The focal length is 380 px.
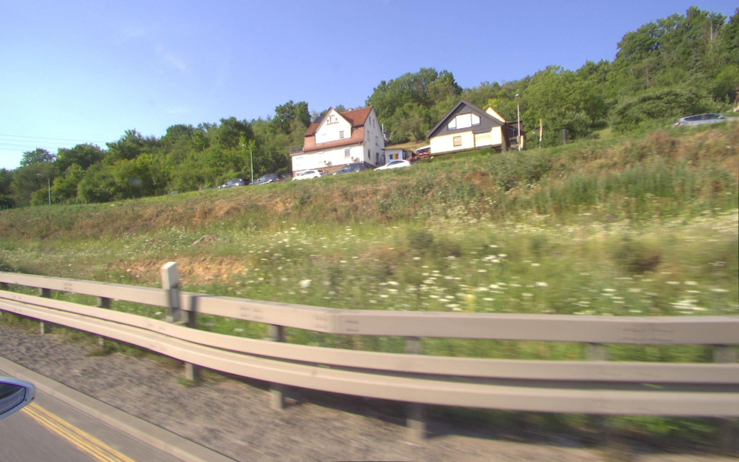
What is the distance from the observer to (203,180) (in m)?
70.8

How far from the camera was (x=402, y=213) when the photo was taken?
887 inches

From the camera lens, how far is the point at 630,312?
18.2ft

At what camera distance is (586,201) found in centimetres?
1714

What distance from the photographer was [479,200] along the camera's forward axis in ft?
67.1

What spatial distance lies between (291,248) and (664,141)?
19.9 metres

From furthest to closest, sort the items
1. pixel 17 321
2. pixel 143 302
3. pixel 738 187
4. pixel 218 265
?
pixel 738 187, pixel 218 265, pixel 17 321, pixel 143 302

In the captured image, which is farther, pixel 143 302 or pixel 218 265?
pixel 218 265

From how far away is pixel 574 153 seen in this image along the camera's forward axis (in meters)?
21.1

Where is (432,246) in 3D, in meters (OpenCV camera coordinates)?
(1.41, 0.19, 8.57)

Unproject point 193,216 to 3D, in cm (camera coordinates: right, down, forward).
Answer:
(-1617, -188, 3472)

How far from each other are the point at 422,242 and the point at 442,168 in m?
22.0

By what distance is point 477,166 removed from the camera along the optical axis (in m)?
27.4

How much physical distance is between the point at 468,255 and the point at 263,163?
234 ft

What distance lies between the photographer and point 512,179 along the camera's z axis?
74.3 ft

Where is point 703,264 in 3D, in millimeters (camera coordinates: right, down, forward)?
(5287, 402, 5992)

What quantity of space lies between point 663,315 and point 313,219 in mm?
21351

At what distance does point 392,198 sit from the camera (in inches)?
1010

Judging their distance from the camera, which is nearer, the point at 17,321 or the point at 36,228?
the point at 17,321

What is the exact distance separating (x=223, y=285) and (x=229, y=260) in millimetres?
2943

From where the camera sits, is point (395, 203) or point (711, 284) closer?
point (711, 284)

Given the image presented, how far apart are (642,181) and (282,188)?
28193mm

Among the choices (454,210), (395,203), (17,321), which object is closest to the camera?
(17,321)
